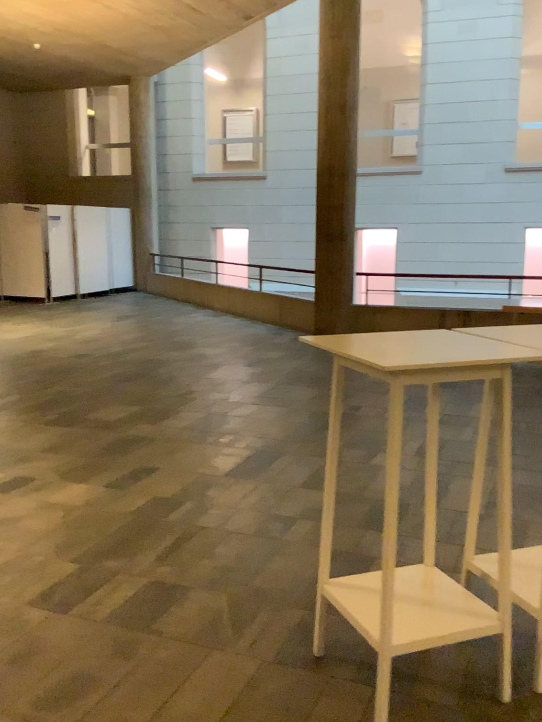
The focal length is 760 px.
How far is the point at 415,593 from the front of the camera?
2.63 m

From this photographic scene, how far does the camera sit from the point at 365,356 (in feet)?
7.68

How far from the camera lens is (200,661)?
2.75 meters

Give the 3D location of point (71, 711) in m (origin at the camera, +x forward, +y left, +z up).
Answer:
(2.45, 0.64, -1.13)

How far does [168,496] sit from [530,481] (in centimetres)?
206

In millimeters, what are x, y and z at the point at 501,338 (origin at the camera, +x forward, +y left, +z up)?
(2436, -736, 72)

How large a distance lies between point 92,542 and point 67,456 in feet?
4.38

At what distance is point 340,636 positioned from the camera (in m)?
2.81

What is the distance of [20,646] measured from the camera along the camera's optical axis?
9.25 feet

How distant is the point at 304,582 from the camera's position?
11.1 ft

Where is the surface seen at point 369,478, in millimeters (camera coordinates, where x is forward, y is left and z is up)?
(4597, -590, -708)

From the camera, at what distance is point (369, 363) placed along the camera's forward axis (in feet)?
7.59

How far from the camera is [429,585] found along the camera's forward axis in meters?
2.70

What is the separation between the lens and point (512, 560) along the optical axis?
2.68 meters
